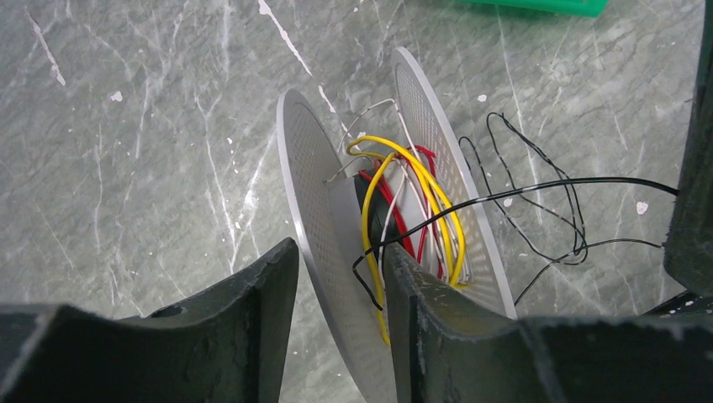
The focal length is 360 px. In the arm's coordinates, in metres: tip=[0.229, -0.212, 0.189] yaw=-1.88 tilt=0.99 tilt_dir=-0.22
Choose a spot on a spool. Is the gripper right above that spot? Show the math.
Spool: pixel (313, 189)
Where the gripper would land: (351, 245)
Error right in the picture ≈ -0.015 m
Error up in the picture ≈ 0.025 m
Picture right, in the arm's axes = (cos(yaw), sin(yaw)) = (cos(-1.88), sin(-1.88)) = (-0.304, -0.953)
Picture up, in the arm's axes = (-sin(yaw), cos(yaw)) = (0.953, -0.304)
Move = error right × picture right + error up × picture up = -0.015 × (-0.304, -0.953) + 0.025 × (0.953, -0.304) = (0.028, 0.007) m
Target = tip + move = (0.229, -0.212) + (0.028, 0.007) = (0.257, -0.205) m
Distance to move = √(0.028² + 0.007²) = 0.029 m
Lined up (within 0.02 m)? 0.029 ≥ 0.02, so no
